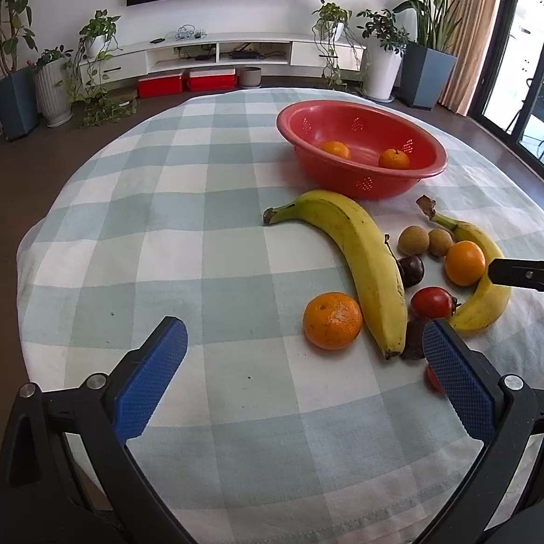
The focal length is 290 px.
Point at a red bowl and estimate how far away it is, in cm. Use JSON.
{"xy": [309, 124], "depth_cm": 35.6}
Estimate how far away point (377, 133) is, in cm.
37.6
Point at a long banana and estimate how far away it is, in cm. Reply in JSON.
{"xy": [373, 269], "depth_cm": 19.7}
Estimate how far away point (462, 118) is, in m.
2.193
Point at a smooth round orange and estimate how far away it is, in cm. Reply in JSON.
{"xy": [332, 317], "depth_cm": 17.0}
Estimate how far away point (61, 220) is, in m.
0.227
